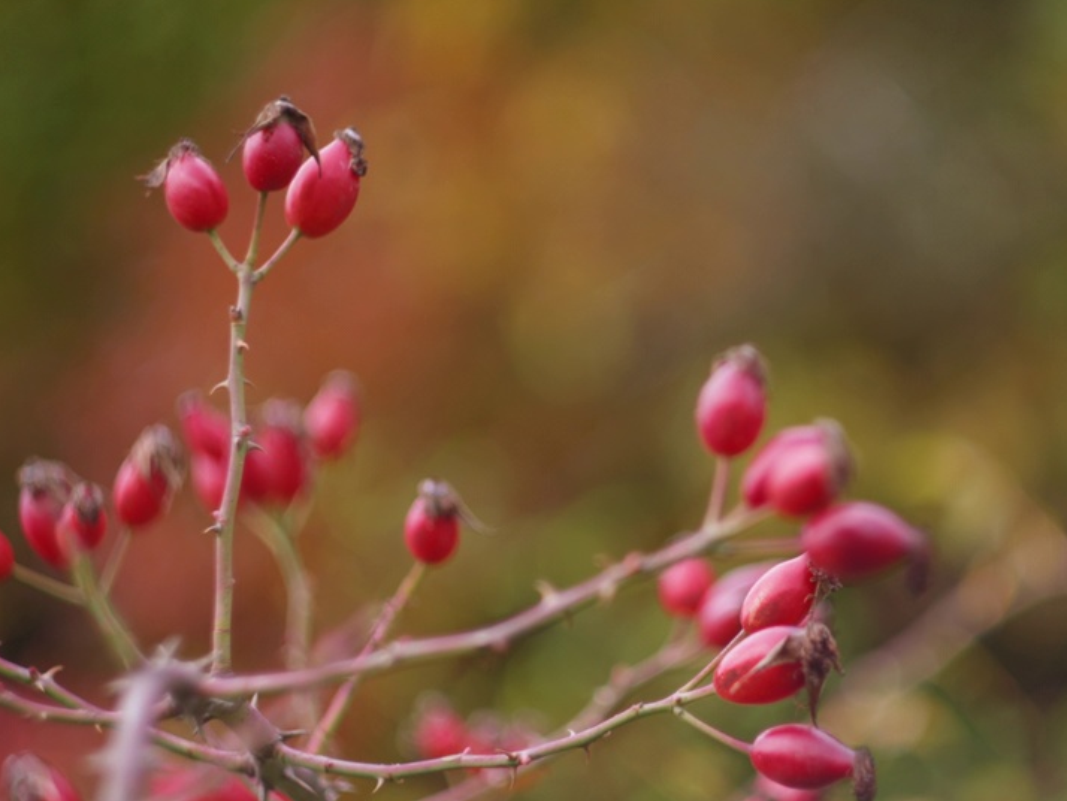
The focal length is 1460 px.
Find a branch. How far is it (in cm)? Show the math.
Position in the image: (484, 634)
Opposite edges: (206, 695), (764, 519)
Size in the image = √((764 − 206)² + (695 − 519)²) = 585 px
Actual size ≈ 10.1 cm
Depth = focal length × actual size ÷ size in the image = 1460 × 10.1 ÷ 585 = 25.2 cm
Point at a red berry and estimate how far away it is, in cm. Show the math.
Position in the image: (777, 664)
Opposite edges: (715, 682), (839, 650)
Size in the image = √((839 − 715)² + (682 − 650)²) = 128 px
Actual size ≈ 2.0 cm
Depth = focal length × actual size ÷ size in the image = 1460 × 2.0 ÷ 128 = 22.8 cm
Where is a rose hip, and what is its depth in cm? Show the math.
Position in the image: (812, 759)
Opposite edges: (755, 744), (871, 777)
Size in the image = √((871 − 755)² + (777 − 744)²) = 121 px
Actual size ≈ 2.0 cm
Depth = focal length × actual size ÷ size in the image = 1460 × 2.0 ÷ 121 = 24.1 cm
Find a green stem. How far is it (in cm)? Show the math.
Position in the image: (106, 614)
Opposite edges: (76, 556), (135, 668)
Size in the image = √((135 − 76)² + (668 − 556)²) = 127 px
Actual size ≈ 2.1 cm
Depth = focal length × actual size ÷ size in the image = 1460 × 2.1 ÷ 127 = 24.1 cm
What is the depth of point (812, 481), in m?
0.242
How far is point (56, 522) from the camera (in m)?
0.272
